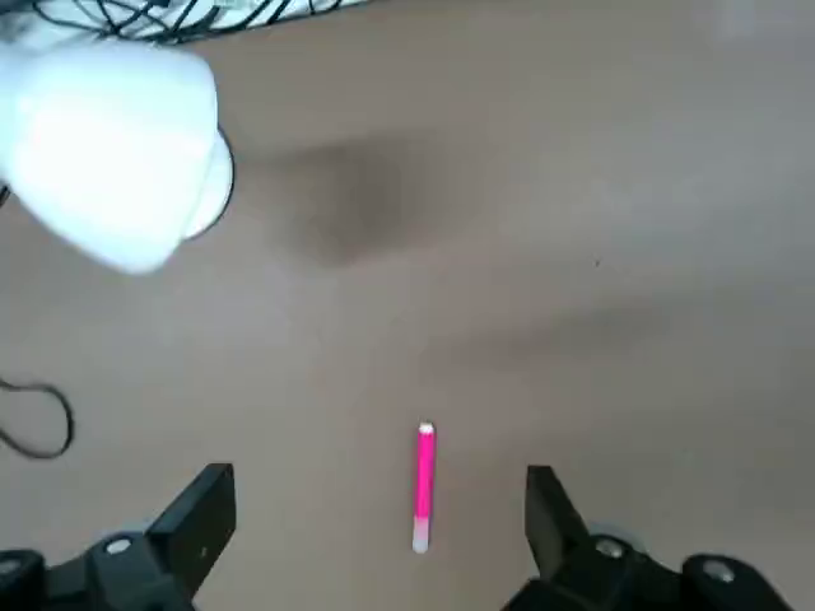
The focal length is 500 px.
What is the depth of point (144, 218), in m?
0.212
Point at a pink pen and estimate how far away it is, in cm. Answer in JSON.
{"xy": [424, 489], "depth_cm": 50.0}
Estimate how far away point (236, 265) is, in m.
0.497
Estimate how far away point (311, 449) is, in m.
0.507
